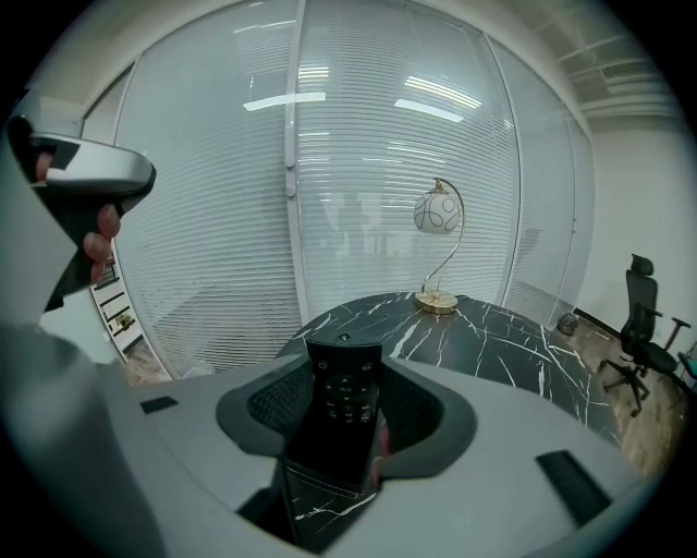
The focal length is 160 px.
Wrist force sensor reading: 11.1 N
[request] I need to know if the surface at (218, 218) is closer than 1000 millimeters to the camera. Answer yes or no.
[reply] Yes.
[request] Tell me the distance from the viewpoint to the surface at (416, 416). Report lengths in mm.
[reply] Around 64 millimeters.
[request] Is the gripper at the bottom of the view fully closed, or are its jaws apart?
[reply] Jaws apart, partly open
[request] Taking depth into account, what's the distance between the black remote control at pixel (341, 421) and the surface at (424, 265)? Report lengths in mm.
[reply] Around 635 millimeters.
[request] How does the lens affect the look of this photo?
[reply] The wide fisheye lens bends straight lines and leaves the corners black.
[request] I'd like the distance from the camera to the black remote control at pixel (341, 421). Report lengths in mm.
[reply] Around 101 millimeters.
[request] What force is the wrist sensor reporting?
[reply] 11.1 N
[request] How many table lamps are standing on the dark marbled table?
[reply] One
